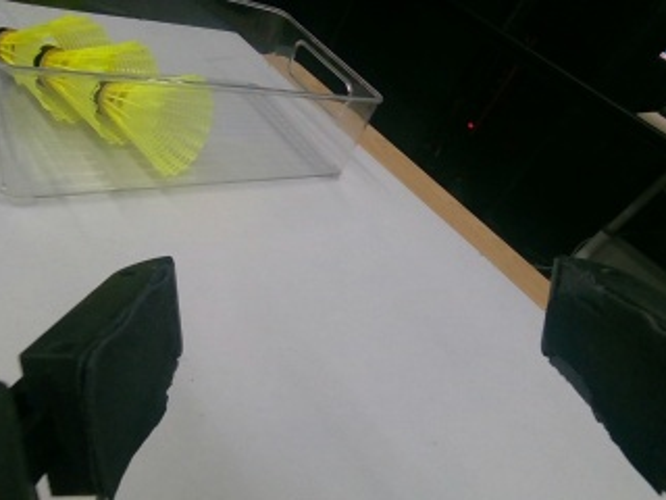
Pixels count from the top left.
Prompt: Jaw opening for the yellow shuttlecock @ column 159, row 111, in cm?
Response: Looks like 5.2cm.

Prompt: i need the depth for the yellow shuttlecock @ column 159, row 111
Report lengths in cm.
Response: About 24.9cm.

